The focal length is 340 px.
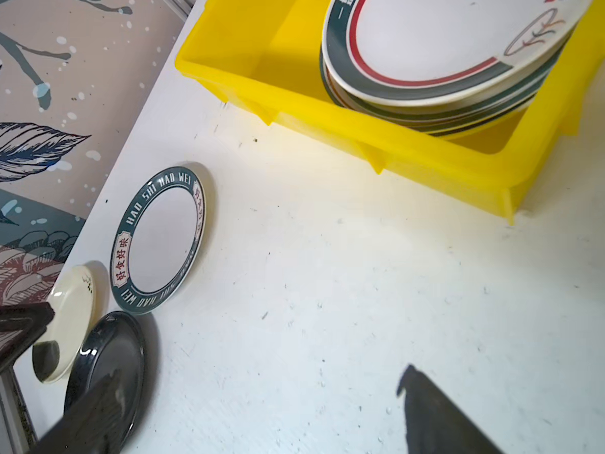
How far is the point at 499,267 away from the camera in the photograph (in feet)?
0.806

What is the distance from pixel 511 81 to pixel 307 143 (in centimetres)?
19.2

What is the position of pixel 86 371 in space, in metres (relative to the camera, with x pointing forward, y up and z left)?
(0.417, -0.167, 0.271)

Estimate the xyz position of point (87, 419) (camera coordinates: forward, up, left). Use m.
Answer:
(0.073, -0.039, 0.047)

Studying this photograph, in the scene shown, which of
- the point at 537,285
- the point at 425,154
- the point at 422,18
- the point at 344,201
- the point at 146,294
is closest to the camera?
the point at 425,154

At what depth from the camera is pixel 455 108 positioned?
22.6 cm

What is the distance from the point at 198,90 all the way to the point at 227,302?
0.324m

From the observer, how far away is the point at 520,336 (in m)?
0.230

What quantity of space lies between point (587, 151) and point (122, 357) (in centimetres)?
46.3

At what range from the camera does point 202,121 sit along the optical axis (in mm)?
475

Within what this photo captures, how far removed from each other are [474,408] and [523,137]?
0.507 ft

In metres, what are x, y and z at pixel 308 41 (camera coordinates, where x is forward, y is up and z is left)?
(0.403, 0.213, -0.006)

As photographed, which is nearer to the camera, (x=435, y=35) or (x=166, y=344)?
(x=435, y=35)

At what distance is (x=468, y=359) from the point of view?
240 millimetres

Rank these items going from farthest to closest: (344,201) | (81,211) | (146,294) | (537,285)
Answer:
(81,211) → (146,294) → (344,201) → (537,285)

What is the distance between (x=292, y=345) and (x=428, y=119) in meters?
0.197

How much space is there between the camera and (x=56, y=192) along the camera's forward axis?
58.0 cm

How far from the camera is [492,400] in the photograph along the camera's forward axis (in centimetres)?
22.9

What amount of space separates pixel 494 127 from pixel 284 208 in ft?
0.620

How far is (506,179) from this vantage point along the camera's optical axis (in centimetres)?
16.9

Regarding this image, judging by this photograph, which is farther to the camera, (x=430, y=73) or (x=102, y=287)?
(x=102, y=287)

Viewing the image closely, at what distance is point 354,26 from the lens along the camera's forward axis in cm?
28.4
